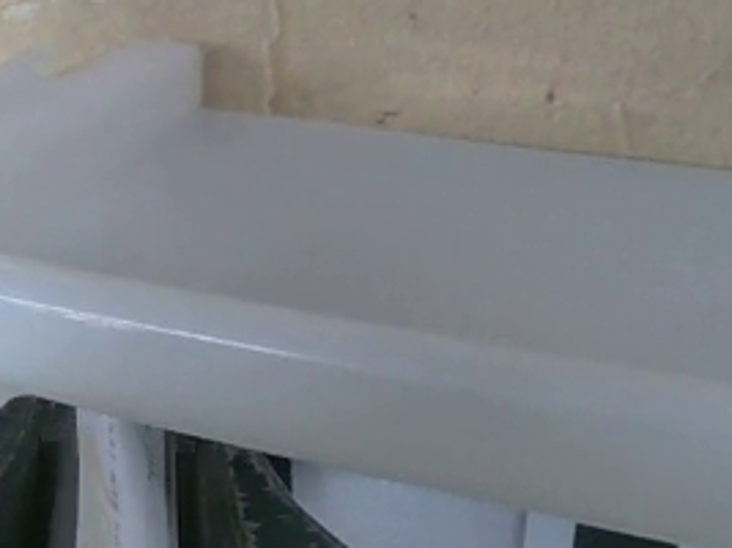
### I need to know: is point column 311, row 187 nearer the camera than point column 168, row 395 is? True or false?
false

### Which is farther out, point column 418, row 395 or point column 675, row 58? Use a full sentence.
Of point column 418, row 395 and point column 675, row 58, the more remote from the camera is point column 675, row 58.

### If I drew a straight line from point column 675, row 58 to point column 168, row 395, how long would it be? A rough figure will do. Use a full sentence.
A straight line from point column 675, row 58 to point column 168, row 395 would be 83 mm long.

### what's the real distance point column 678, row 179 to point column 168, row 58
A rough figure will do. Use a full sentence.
The distance separating point column 678, row 179 and point column 168, row 58 is roughly 68 mm.

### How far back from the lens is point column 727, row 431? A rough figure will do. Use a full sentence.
The distance from the camera to point column 727, row 431 comes out to 82 mm.

